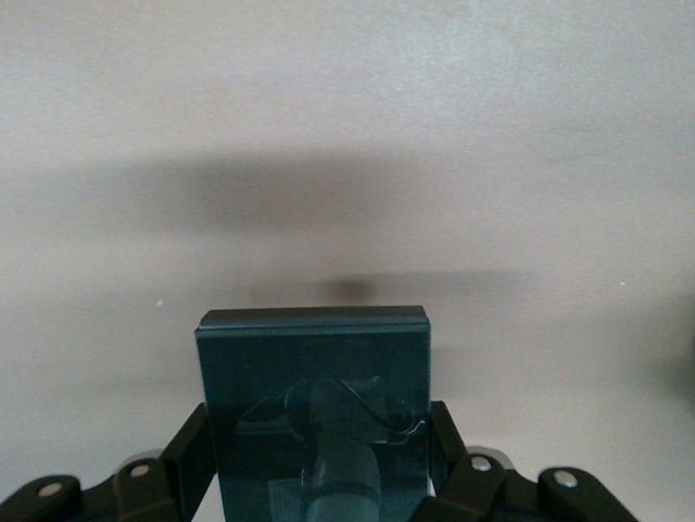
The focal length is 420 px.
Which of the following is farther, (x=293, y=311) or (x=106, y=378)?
(x=106, y=378)

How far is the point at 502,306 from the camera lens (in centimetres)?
18.5

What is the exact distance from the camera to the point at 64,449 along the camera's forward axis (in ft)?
0.702

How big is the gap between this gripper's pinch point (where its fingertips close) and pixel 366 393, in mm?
40

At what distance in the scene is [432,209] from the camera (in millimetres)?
173

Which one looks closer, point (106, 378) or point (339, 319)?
point (339, 319)

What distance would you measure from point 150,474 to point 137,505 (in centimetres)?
1.7

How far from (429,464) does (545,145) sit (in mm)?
127

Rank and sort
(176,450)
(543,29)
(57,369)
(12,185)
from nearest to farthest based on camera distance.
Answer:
(176,450)
(543,29)
(12,185)
(57,369)

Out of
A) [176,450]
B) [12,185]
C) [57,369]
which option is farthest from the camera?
[57,369]

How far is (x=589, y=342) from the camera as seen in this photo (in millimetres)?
190

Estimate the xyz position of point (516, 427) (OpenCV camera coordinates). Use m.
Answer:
(0.082, 0.081, 0.205)

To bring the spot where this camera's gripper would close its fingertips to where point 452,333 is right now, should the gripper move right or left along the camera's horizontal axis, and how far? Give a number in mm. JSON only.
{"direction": "right", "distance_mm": 57}

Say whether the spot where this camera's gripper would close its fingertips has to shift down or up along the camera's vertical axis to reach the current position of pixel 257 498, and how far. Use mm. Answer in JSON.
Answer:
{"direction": "down", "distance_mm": 20}

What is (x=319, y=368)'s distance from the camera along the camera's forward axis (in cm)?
13.1

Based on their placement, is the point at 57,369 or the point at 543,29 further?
the point at 57,369

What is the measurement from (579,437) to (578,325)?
0.062 metres

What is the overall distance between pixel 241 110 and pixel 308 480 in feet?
0.448

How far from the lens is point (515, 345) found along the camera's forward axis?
191mm

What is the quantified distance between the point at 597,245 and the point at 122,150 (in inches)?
7.88

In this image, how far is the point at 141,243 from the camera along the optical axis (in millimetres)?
180

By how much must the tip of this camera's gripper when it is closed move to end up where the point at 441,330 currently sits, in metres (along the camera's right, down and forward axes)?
(0.052, -0.029, 0.026)

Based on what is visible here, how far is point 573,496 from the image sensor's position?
9.4cm

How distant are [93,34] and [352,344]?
0.486 feet

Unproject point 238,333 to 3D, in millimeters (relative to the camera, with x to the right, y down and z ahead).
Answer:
(-34, 22, 129)

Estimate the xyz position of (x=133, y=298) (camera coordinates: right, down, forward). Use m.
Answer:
(-0.097, 0.016, 0.188)

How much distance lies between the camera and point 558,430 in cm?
20.5
